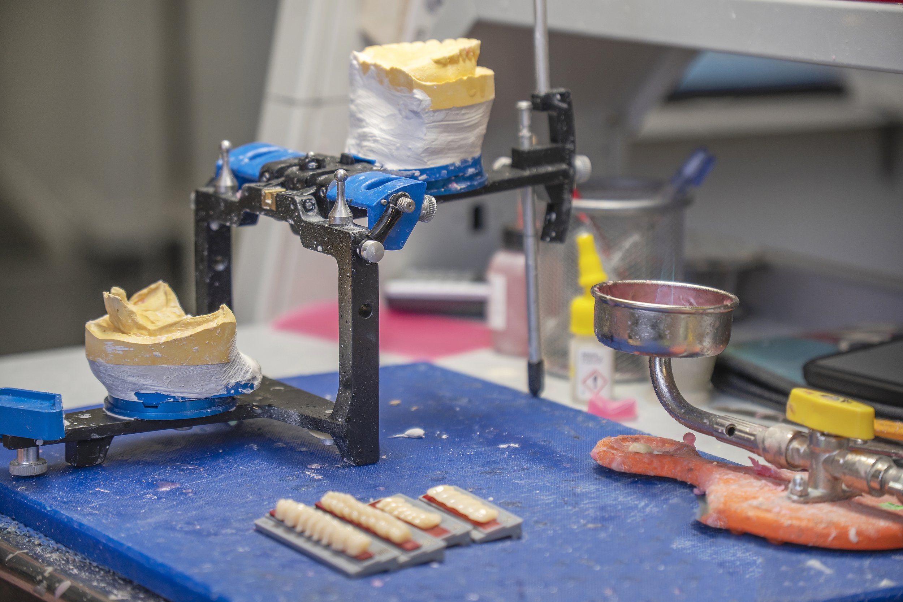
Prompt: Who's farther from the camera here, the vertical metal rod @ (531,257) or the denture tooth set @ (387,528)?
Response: The vertical metal rod

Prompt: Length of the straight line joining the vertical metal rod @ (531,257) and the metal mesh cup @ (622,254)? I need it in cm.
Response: Roughly 8.9 cm

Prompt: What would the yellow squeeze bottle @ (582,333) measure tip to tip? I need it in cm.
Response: Roughly 8.5 cm

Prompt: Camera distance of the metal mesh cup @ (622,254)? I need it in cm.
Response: Roughly 79.0 cm

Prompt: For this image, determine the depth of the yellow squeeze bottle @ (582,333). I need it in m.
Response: Roughly 0.733 m

